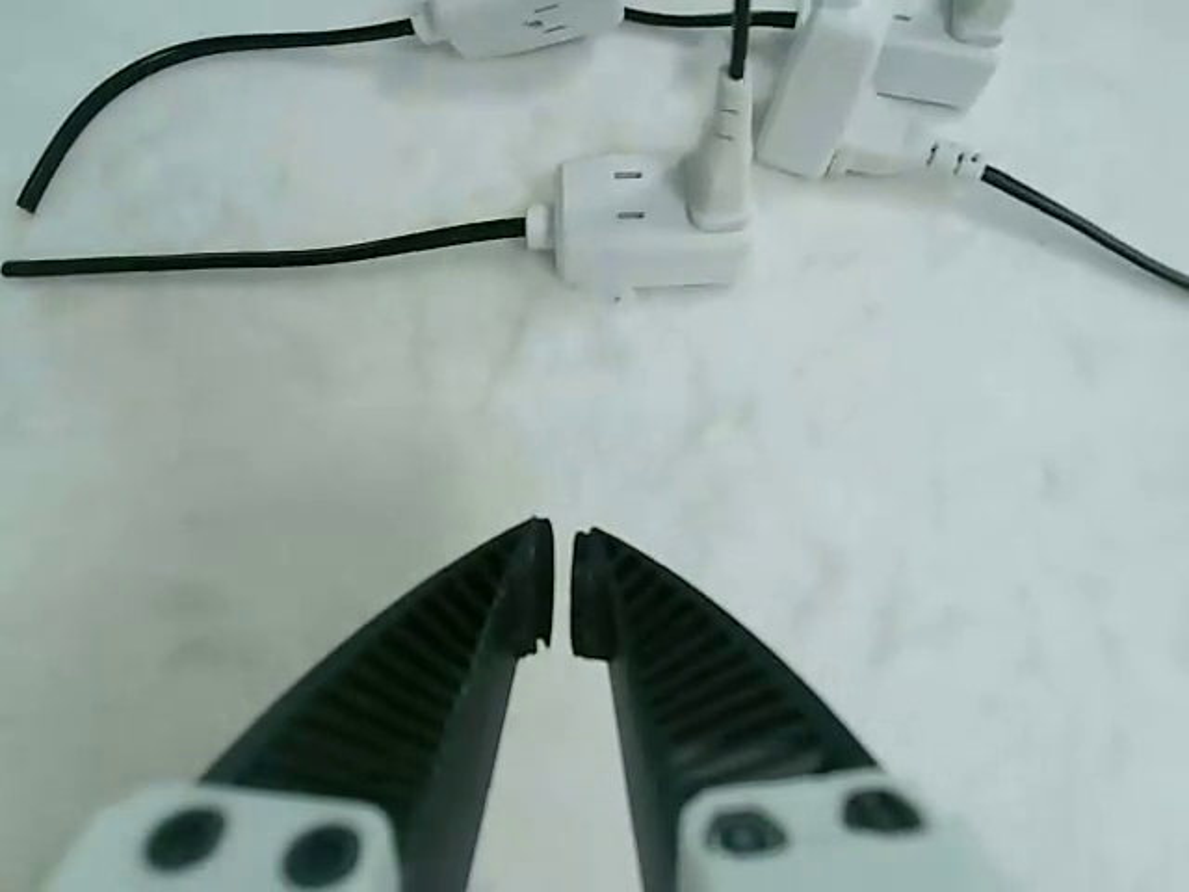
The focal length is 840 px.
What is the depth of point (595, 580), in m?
0.12
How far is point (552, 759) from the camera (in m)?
0.18
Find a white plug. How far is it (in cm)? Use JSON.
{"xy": [485, 28], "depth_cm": 23.2}
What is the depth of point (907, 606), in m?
0.20
